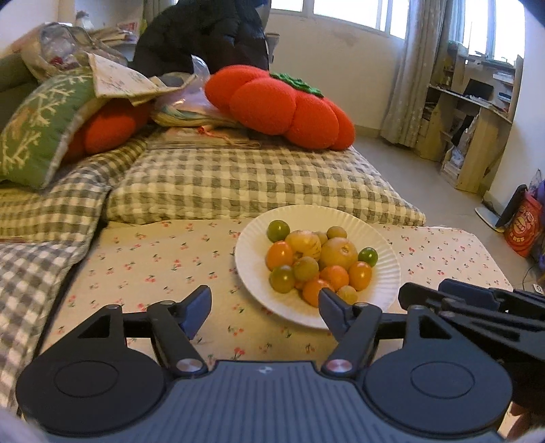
the spot at pixel (x=167, y=32) depth beyond the spot at pixel (x=58, y=314): 58 cm
front-most of the spot at pixel (x=291, y=87), the spot at pixel (x=201, y=221): The spot at pixel (x=201, y=221)
the spot at pixel (x=76, y=246) depth from viewpoint: 29 cm
the spot at pixel (x=293, y=210) vs the spot at pixel (x=447, y=74) nearer: The spot at pixel (x=293, y=210)
range the spot at pixel (x=447, y=74) to the spot at pixel (x=76, y=246): 297 cm
3D distance between the spot at pixel (x=201, y=221) and the spot at pixel (x=167, y=32): 105 cm
